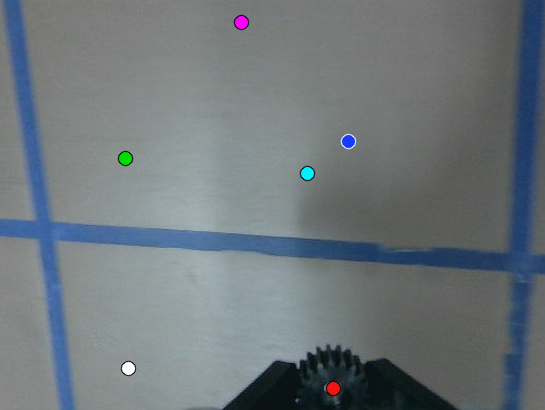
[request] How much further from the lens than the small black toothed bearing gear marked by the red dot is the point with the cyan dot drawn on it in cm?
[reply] around 10.2 centimetres
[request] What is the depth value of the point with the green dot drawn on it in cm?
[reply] around 24.7 centimetres
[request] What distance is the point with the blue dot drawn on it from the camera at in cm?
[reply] around 22.6 centimetres
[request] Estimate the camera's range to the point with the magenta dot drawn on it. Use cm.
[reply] around 22.3 centimetres
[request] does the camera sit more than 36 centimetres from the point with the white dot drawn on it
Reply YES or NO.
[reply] NO
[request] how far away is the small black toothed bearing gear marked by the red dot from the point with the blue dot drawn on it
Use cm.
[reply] around 12.5 centimetres
